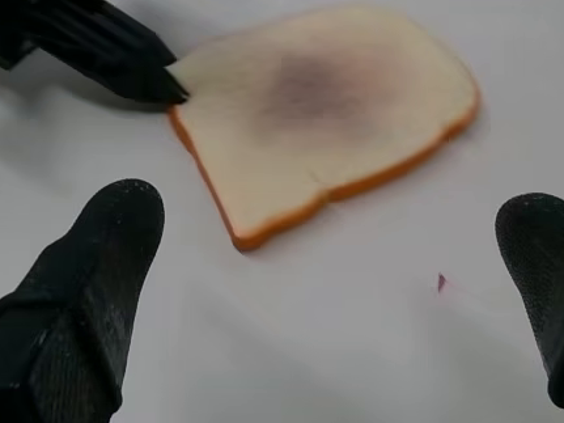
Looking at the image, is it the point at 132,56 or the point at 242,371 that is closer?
the point at 242,371

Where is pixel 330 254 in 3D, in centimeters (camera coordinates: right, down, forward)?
(1.8, 1.6, 19.1)

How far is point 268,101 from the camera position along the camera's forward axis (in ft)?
0.773

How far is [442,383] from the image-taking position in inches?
6.29

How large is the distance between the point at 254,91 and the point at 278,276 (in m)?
0.096

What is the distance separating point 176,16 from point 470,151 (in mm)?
169

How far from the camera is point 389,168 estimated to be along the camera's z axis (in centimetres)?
20.9

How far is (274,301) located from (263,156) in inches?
2.54

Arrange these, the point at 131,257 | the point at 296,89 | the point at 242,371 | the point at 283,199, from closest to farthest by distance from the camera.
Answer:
the point at 131,257 < the point at 242,371 < the point at 283,199 < the point at 296,89

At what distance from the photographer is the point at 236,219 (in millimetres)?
199

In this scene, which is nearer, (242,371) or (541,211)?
(541,211)

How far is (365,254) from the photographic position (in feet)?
0.624

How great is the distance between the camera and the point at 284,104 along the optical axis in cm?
23.4

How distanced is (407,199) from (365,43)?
98 mm

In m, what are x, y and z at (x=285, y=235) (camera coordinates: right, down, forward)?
(0.002, 0.009, 0.197)

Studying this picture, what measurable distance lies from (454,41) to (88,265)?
0.788 feet

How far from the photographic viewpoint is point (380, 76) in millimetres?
242

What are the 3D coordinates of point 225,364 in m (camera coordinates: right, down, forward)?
(-0.018, 0.049, 0.168)

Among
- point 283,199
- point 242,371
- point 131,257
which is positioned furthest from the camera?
point 283,199

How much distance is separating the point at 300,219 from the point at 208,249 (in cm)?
3.7

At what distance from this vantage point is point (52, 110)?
23.1 cm

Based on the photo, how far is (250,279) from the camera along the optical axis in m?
0.187

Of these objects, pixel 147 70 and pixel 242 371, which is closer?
pixel 242 371
